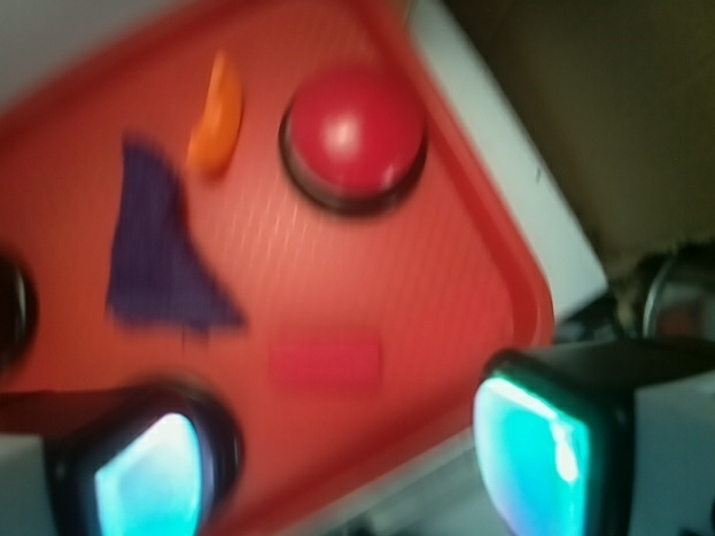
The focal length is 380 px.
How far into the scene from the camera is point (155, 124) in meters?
0.227

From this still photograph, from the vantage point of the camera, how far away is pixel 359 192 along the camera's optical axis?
20.5cm

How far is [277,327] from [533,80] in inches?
8.70

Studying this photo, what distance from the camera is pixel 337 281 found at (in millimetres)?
227

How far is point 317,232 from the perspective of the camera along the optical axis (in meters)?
0.228

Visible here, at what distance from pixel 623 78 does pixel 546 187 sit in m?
0.078

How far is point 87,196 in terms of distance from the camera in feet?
0.719

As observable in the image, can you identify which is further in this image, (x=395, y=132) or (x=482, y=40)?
(x=482, y=40)

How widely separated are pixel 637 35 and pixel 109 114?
0.297 meters

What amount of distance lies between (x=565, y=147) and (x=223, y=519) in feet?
1.004

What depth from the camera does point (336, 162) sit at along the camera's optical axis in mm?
200

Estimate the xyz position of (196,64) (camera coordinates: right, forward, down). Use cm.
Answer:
(-10.2, 23.2, -13.0)

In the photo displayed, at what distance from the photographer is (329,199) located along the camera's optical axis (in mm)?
215

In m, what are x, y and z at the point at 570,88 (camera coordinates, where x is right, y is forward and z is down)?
(0.124, 0.216, -0.104)

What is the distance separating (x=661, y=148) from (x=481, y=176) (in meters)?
0.092

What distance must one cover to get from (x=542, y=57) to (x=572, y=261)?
0.127 meters

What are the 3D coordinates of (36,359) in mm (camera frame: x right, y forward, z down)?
(-194, 207, 55)

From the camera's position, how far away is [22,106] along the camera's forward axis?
0.212 metres

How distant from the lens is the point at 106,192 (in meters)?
0.220
